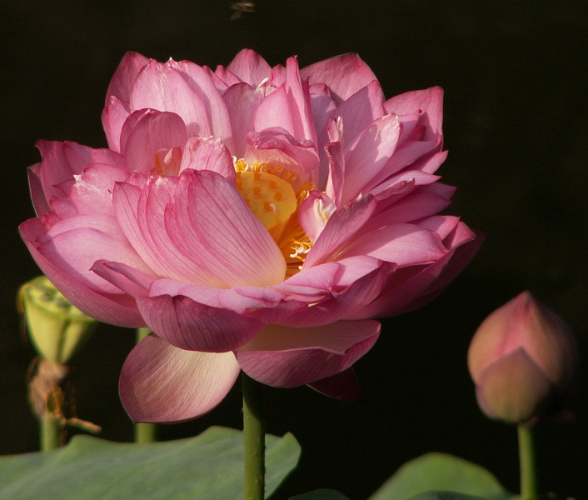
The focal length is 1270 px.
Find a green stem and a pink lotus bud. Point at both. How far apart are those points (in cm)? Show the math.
Green stem: at (254, 440), depth ≈ 56.0 cm
Pink lotus bud: at (522, 360), depth ≈ 57.3 cm
Difference in the image plane ≈ 12.5 cm
Depth difference = 57.3 - 56.0 = 1.3 cm
Distance = sqrt(difference in the image plane^2 + depth difference^2) = sqrt(12.5^2 + 1.3^2) = 12.6 cm
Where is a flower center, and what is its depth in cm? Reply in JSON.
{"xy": [276, 207], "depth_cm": 61.3}
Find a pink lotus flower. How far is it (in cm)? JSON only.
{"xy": [246, 223], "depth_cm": 54.6}
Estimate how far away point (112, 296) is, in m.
0.55
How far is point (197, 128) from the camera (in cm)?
61.4
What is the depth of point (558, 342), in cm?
57.3
